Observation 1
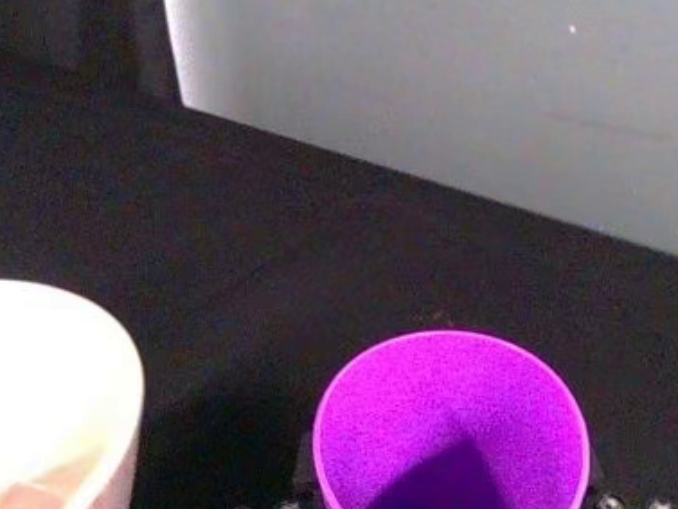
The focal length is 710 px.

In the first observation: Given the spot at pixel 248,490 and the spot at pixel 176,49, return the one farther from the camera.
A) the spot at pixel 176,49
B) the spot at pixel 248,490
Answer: A
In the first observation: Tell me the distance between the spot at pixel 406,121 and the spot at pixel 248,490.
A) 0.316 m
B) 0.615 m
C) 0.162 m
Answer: B
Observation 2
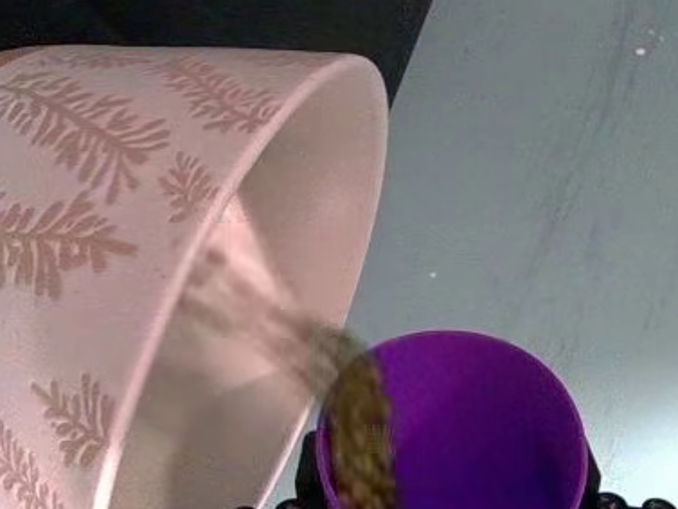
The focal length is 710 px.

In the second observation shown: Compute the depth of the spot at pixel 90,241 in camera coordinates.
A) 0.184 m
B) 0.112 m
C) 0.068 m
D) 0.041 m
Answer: B
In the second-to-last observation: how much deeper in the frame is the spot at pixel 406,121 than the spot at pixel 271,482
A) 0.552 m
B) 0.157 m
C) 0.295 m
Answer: A
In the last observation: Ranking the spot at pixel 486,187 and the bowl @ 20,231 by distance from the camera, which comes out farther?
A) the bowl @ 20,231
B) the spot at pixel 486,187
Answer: B
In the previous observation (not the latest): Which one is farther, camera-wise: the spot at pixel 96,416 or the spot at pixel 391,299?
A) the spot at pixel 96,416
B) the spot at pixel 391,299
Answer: B
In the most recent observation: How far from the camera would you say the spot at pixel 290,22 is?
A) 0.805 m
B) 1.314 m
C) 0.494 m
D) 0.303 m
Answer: D
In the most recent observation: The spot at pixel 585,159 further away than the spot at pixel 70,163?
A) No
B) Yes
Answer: B
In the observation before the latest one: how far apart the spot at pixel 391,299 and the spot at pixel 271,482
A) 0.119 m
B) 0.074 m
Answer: A
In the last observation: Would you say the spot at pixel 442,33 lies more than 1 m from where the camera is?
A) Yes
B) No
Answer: B
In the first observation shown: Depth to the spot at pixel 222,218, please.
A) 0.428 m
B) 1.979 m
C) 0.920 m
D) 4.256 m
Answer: A
